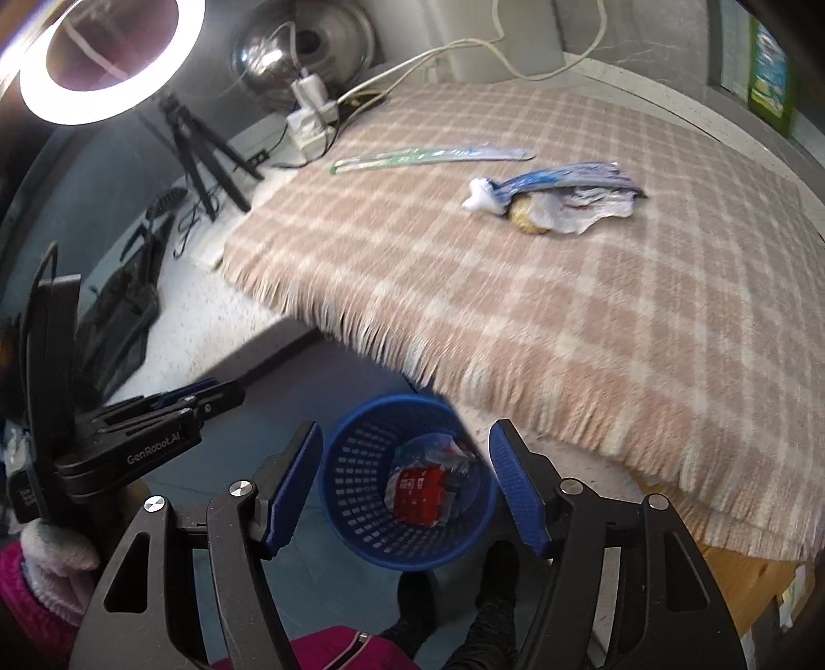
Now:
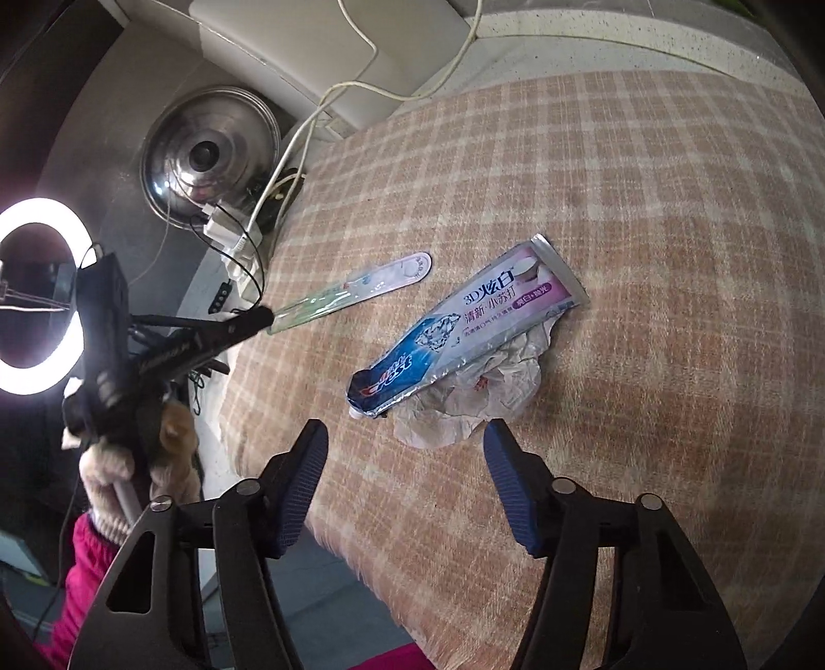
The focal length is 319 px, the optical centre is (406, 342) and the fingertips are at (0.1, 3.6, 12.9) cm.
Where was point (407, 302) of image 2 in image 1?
[513, 166]
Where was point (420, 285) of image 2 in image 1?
[525, 161]
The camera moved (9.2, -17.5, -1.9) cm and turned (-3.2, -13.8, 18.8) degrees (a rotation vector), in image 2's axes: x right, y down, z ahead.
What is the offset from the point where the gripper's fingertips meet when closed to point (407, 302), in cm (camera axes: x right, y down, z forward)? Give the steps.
Same point in image 1: (513, 166)
Lens distortion: too large to triangulate
Estimated depth ≈ 23.1 cm
Right of the camera = (x − centre x) × depth / focal length = (407 − 406) × 23.1 / 319 = 0.1 cm
Down from the camera = (y − centre y) × depth / focal length = (302 − 342) × 23.1 / 319 = -2.9 cm
Offset = (right, down, depth) − fingertips = (0.1, -2.9, 23.1) − (0.1, 3.6, 12.9) = (0.0, -6.5, 10.2) cm
Between the fingers? no
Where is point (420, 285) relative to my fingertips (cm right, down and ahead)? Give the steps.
Same point in image 1: (525, 161)
Lens distortion: too large to triangulate
Estimated depth ≈ 22.9 cm
Right of the camera = (x − centre x) × depth / focal length = (420 − 406) × 22.9 / 319 = 1.0 cm
Down from the camera = (y − centre y) × depth / focal length = (285 − 342) × 22.9 / 319 = -4.1 cm
Offset = (right, down, depth) − fingertips = (1.0, -4.1, 22.9) − (0.1, 3.6, 12.9) = (0.9, -7.7, 10.0) cm
Between the fingers? no
